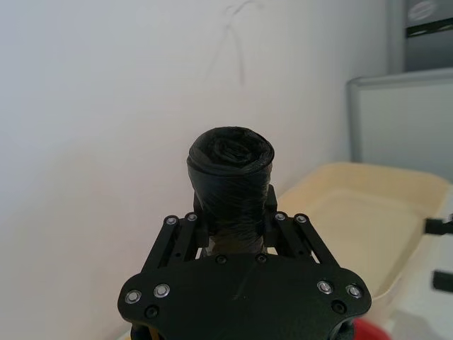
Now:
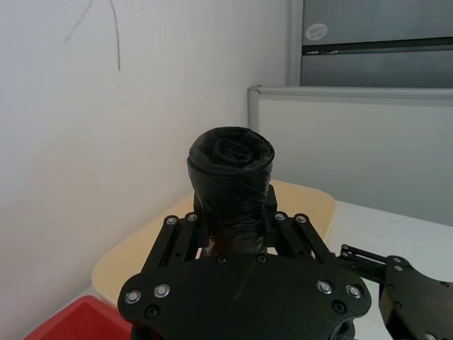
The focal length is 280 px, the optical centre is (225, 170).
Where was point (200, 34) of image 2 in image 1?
[302, 45]
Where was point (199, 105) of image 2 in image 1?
[303, 107]
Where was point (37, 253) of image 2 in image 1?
hidden
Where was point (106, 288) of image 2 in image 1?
hidden
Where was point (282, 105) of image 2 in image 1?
[385, 95]
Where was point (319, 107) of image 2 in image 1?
[428, 92]
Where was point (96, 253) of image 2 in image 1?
hidden
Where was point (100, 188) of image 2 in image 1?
hidden
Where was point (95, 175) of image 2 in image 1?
hidden
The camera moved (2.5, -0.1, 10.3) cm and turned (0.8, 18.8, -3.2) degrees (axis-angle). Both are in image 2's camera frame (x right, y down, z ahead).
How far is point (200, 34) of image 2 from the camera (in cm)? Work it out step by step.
In image 1: (302, 45)
Lens distortion: small
With the camera's turn undone = (302, 45) rotated by (-0.8, -18.8, 3.2) degrees = (215, 56)
Shift in y = 56 - 34 = 22 px
Pixels from centre = 56 - 170 = -114 px
Depth = (focal length * move down - pixels from centre * move ahead) / shift = (280 * (-0.1) - (-114) * 10.3) / 22 = (-28 - (-1174.2)) / 22 = 1146.2 / 22 = 52.1 cm
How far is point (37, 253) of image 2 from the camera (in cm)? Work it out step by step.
In image 1: hidden, so can't triangulate
Depth by eye: about 36.9 cm
